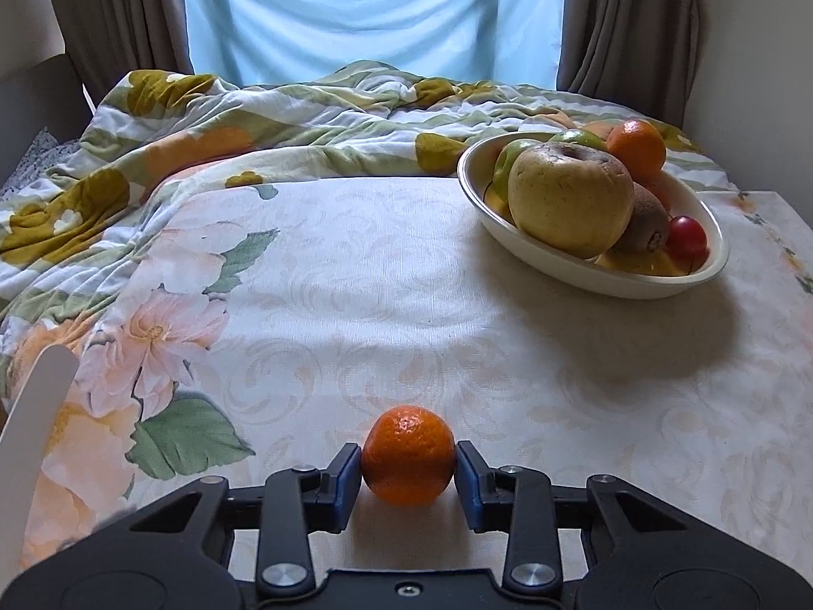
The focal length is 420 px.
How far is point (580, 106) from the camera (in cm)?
95.8
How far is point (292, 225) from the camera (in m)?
0.278
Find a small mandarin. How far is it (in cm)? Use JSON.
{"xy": [407, 456], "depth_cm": 13.1}
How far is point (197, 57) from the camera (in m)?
1.054
